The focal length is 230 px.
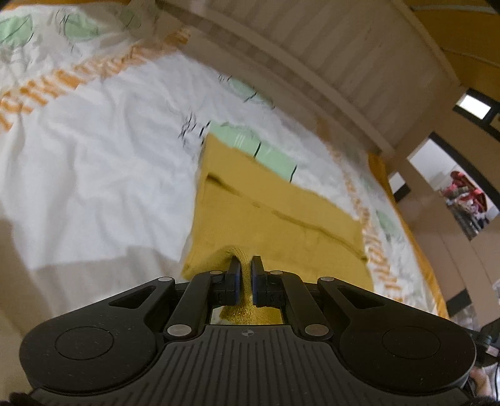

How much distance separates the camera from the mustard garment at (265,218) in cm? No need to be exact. Around 37 cm
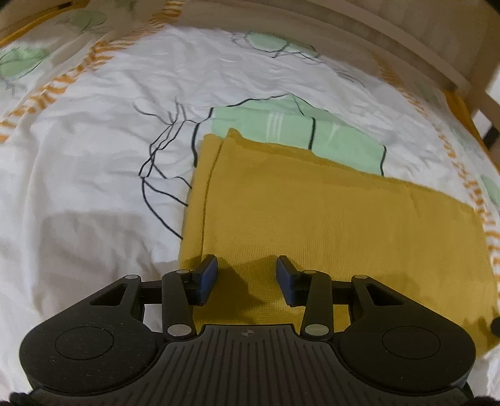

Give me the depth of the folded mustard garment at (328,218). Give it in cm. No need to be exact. Around 19 cm
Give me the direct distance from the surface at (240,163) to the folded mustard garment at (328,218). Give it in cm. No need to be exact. Around 9 cm
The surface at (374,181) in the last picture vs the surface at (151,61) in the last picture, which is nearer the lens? The surface at (374,181) in the last picture
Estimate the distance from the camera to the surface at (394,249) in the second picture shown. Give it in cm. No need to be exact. Around 18 cm
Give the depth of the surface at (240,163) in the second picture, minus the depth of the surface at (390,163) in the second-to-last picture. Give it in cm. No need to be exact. -110 cm
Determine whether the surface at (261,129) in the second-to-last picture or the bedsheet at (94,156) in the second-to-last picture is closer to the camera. The bedsheet at (94,156) in the second-to-last picture
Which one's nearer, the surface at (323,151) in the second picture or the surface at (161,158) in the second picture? The surface at (161,158) in the second picture
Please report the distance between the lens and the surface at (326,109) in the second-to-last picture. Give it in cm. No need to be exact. Around 122 cm
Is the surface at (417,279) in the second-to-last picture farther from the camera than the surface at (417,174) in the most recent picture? Yes
